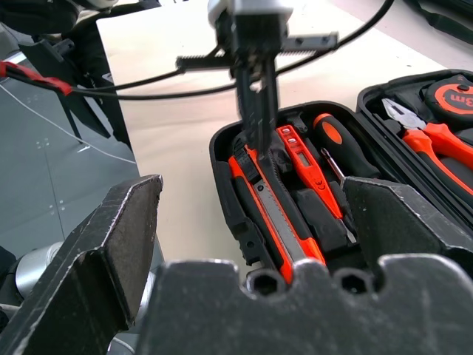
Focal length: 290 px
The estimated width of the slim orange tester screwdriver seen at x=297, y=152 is 18 millimeters.
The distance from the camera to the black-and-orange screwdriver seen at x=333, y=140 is 256 millimeters.
